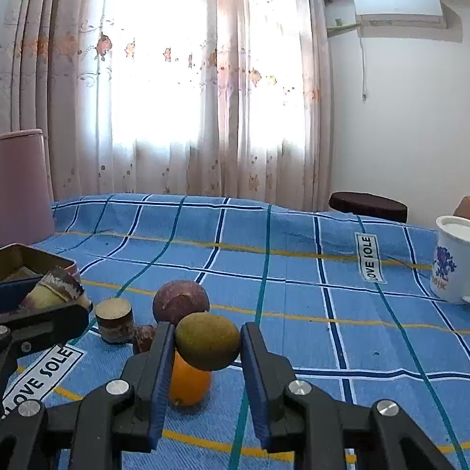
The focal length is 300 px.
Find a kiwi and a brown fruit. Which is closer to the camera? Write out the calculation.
Kiwi: pixel (208, 341), depth ≈ 10.9 cm
Brown fruit: pixel (181, 297), depth ≈ 24.2 cm
Depths: 10.9 < 24.2
Closer: kiwi
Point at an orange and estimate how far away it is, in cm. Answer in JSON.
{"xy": [189, 384], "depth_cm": 17.7}
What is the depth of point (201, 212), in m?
0.496
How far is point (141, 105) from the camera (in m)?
1.207
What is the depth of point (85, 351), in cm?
23.3
